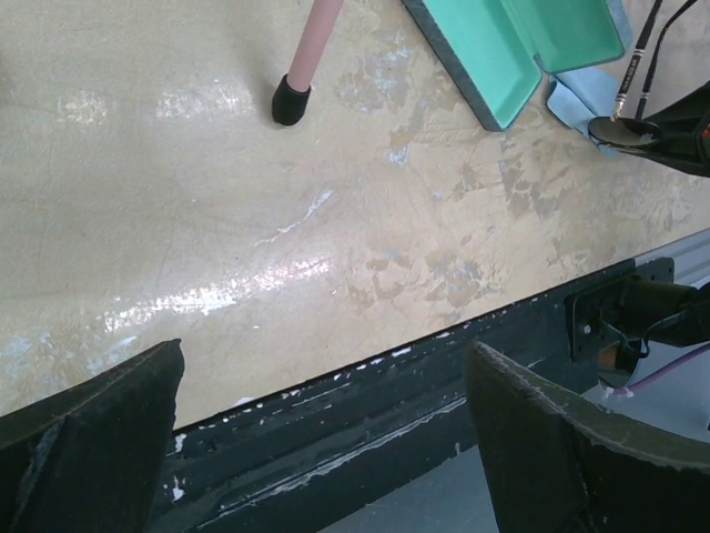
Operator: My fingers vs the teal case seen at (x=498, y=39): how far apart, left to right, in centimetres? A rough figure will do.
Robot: Should be 12 cm right.
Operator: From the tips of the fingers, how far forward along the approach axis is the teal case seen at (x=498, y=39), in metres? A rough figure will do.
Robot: Approx. 0.29 m.
